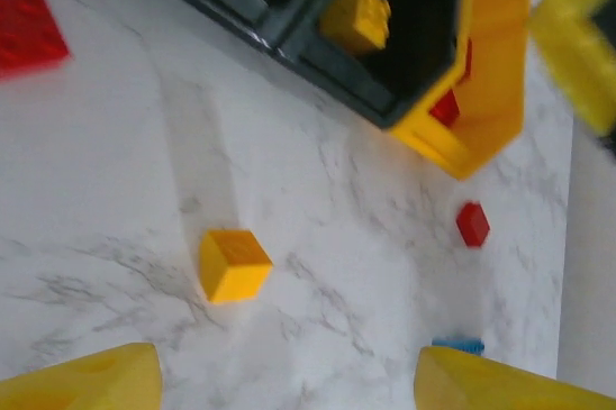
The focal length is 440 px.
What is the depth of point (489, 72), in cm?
41.2
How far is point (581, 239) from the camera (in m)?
0.717
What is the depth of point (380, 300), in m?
0.371
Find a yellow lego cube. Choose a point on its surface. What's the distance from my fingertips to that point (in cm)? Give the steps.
Where the fingertips would meet: pixel (288, 367), depth: about 9.5 cm
Yellow lego cube: pixel (232, 265), depth: about 23.9 cm
Forward = object depth - fingertip depth = 23.9 - 9.5 = 14.4 cm
Right of the fingertips: about -2.9 cm
Down from the fingertips: about -1.1 cm
Total distance = sqrt(forward^2 + right^2 + down^2) = sqrt(14.4^2 + (-2.9)^2 + (-1.1)^2) = 14.7 cm
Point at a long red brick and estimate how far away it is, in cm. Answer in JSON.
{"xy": [3, 14], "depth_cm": 17.9}
